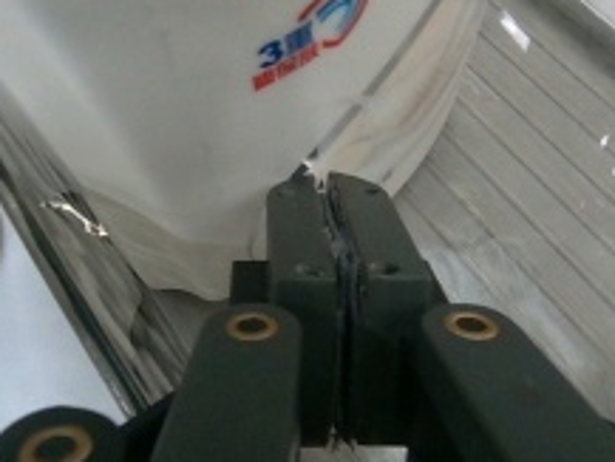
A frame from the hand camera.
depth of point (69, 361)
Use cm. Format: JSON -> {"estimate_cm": 15.2}
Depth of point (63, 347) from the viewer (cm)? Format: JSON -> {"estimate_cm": 15.4}
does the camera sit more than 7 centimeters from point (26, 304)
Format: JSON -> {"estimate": true}
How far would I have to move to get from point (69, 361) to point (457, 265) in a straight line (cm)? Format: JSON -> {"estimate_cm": 10.0}
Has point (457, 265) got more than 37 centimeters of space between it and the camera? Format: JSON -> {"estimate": false}
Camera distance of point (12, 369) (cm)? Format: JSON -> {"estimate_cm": 15.2}
